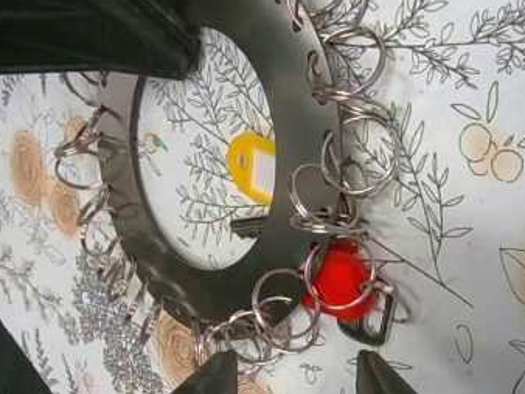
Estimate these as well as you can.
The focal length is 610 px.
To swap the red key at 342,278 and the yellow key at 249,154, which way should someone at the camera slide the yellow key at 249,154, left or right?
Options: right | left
right

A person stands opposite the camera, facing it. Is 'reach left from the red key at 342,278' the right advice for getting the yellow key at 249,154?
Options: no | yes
no

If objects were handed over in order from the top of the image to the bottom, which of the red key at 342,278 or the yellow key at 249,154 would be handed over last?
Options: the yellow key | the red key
the red key

